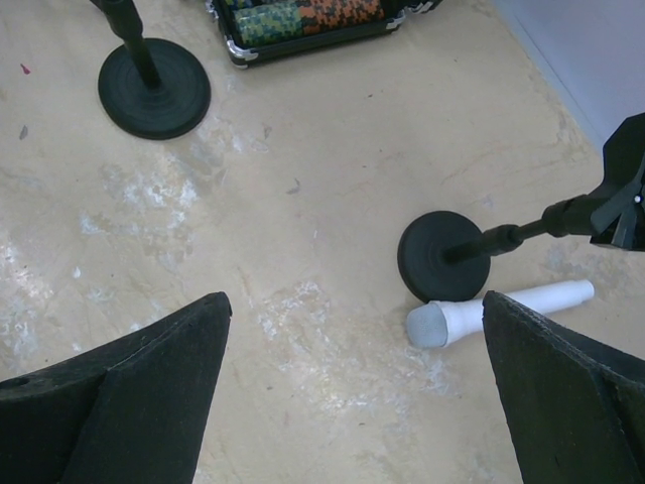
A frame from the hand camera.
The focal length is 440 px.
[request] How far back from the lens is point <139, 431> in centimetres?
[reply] 9.0 cm
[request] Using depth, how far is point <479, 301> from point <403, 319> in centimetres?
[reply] 8.4 cm
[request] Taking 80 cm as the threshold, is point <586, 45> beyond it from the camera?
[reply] No
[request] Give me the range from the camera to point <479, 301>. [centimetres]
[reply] 46.1 cm
